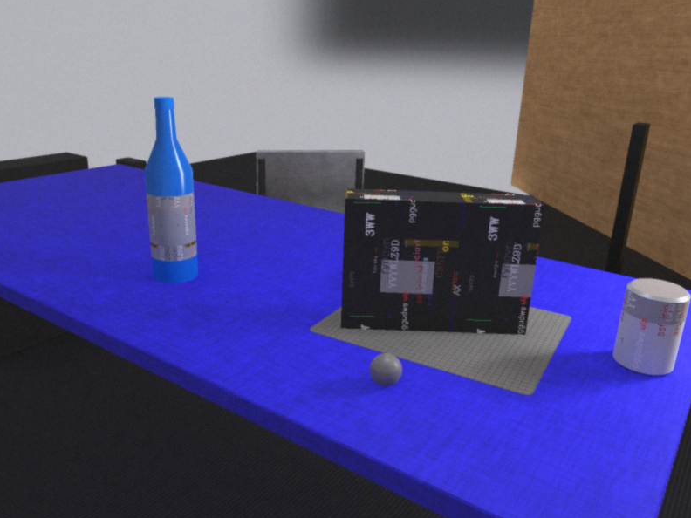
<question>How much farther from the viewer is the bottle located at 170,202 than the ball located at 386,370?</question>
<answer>about 10.2 inches</answer>
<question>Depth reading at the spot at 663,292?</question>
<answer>about 29.9 inches</answer>
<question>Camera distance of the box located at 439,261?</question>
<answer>about 33.1 inches</answer>
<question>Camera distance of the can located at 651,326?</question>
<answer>about 29.7 inches</answer>
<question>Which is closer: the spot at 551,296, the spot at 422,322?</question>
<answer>the spot at 422,322</answer>
